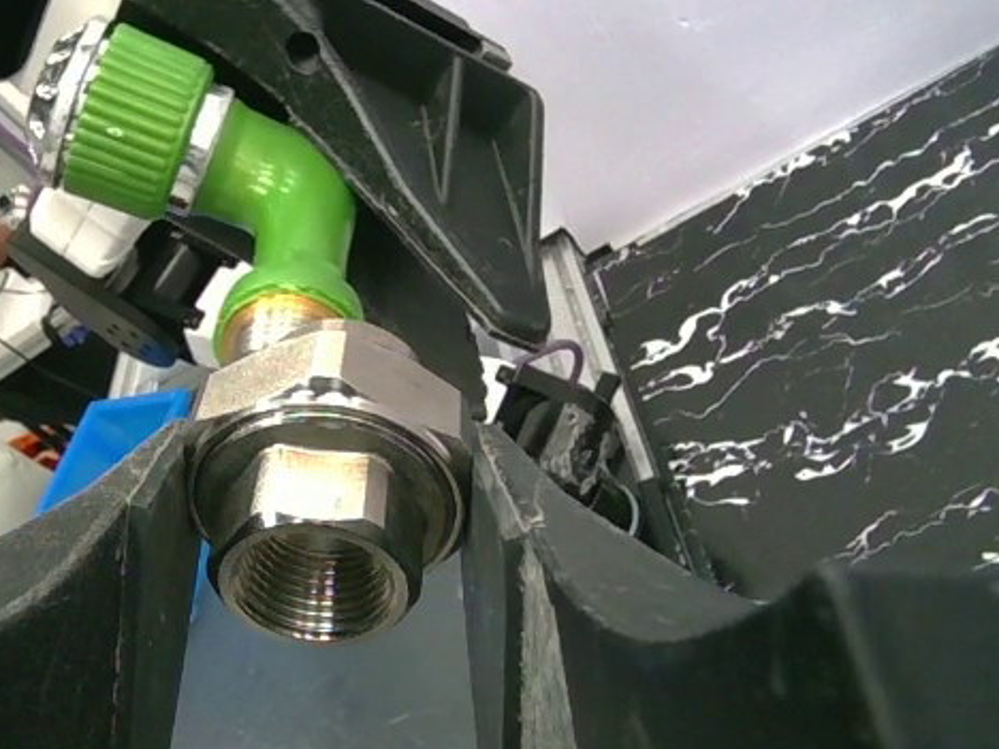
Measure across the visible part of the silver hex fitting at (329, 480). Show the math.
True size ≈ 4.5 cm
Endpoints: (329, 321), (329, 641)
Size in pixels = 641 - 321 = 320 px
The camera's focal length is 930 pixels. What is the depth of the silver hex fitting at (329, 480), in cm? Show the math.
Distance from the camera = focal length * true size / size in pixels = 930 * 4.5 / 320 = 13.1 cm
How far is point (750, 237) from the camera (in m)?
0.709
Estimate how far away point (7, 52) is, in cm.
22.7
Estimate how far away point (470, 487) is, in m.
0.126
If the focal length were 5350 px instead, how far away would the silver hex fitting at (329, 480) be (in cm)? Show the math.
Distance from the camera = focal length * true size / size in pixels = 5350 * 4.5 / 320 = 75.2 cm
